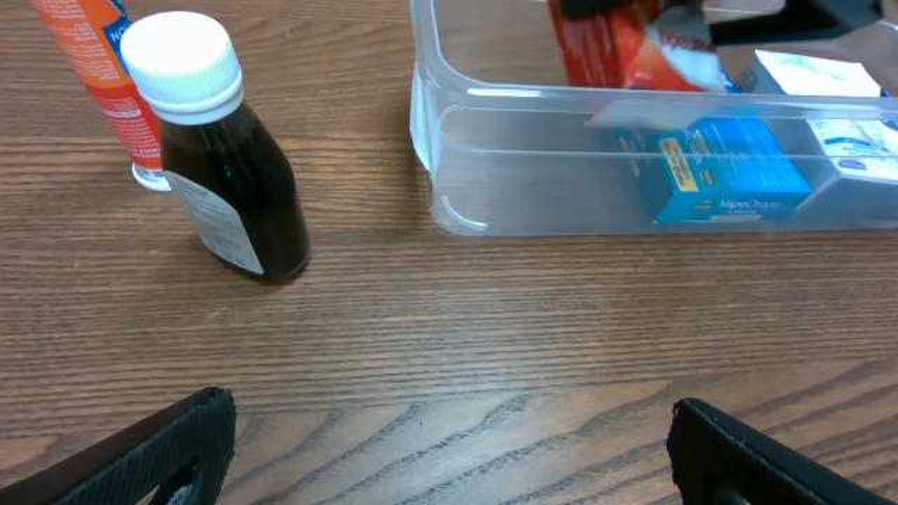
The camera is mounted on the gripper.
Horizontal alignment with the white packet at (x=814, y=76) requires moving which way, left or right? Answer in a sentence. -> The white packet at (x=814, y=76) lies to the gripper's right.
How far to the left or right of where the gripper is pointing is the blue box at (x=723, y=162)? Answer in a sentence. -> I need to move sideways to line up with the blue box at (x=723, y=162), and the move is 0.131 m to the right.
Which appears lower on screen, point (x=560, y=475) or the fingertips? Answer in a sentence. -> In the camera image, point (x=560, y=475) appears lower than the fingertips.
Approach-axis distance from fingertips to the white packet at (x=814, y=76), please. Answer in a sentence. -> The approach depth from the fingertips to the white packet at (x=814, y=76) is about 0.228 m.
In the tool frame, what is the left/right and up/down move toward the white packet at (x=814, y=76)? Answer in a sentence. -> The in-plane displacement from the gripper axis to the white packet at (x=814, y=76) amounts to 0.224 m to the right and 0.048 m up.
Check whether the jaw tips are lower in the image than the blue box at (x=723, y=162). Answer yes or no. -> Yes.
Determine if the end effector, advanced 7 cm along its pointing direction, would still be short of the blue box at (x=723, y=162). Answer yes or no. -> Yes
